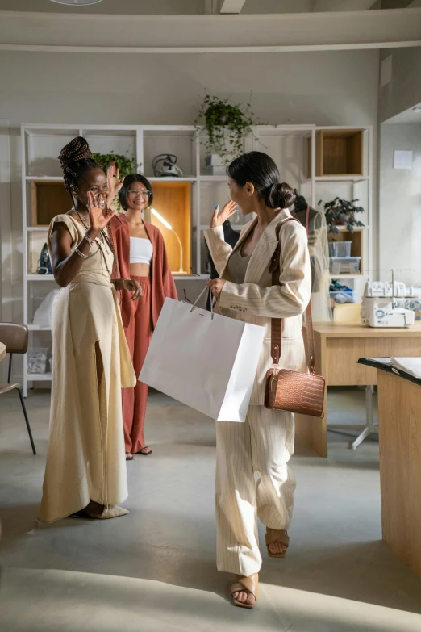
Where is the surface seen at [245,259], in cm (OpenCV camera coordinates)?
(13, -21, 234)

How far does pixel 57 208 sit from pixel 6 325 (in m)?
2.50

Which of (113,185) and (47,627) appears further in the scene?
(113,185)

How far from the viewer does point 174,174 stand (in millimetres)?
6234

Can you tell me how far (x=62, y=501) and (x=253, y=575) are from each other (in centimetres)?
108

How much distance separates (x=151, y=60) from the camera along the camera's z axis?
651cm

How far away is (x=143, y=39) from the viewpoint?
540 cm

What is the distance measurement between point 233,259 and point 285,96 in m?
4.78

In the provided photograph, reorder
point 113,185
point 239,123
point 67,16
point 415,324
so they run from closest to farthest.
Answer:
point 113,185 < point 415,324 < point 67,16 < point 239,123

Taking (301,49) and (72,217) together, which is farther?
(301,49)

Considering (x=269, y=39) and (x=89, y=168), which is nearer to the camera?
(x=89, y=168)

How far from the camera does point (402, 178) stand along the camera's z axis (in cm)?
664

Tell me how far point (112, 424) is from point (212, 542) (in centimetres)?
69

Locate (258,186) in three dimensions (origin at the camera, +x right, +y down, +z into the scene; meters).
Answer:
(0.17, -0.46, 2.26)

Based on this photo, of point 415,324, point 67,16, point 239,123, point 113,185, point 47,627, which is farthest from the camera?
point 239,123

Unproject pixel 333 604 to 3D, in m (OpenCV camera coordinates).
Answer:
(0.43, 1.01, 2.22)

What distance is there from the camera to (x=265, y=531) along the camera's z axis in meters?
2.79

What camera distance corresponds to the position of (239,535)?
2.21m

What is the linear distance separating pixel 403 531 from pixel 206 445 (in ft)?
6.62

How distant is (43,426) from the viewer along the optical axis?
4949 mm

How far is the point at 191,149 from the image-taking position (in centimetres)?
658

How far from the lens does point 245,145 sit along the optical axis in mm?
6559

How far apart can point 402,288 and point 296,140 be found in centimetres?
308
